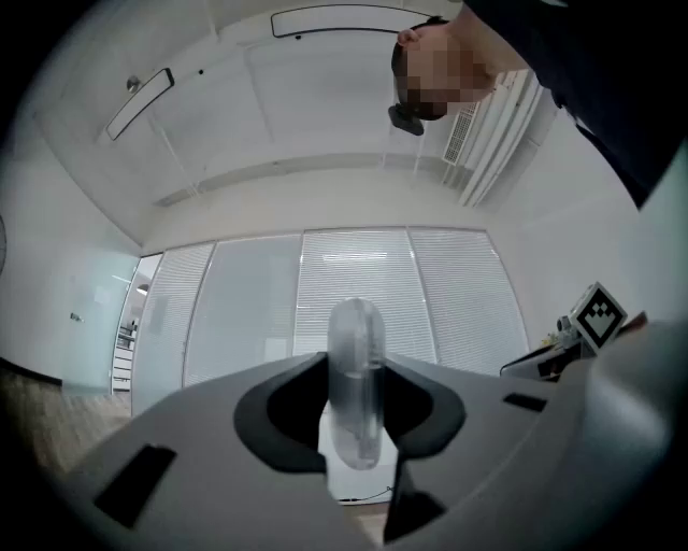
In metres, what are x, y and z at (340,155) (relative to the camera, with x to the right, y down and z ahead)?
(-0.052, -1.538, 1.796)

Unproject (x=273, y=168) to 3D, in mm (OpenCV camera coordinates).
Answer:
(-953, -1450, 1856)

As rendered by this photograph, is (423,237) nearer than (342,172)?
Yes

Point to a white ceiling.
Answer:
(280,118)

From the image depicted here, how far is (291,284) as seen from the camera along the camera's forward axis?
1.276m

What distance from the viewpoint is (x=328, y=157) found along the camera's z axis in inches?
71.56

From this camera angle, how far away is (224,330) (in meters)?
1.087

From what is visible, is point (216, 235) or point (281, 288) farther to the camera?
point (216, 235)

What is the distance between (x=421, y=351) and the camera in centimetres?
102.5

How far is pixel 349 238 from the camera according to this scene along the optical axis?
57.99 inches

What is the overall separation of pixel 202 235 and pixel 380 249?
2.006m

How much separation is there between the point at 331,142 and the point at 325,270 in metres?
1.525

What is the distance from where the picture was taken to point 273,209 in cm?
165.6

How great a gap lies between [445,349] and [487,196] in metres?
2.435

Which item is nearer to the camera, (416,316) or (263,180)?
(416,316)

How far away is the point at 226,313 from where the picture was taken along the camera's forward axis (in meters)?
1.152

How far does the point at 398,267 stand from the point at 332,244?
60.8 cm

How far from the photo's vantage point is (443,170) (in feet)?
6.317
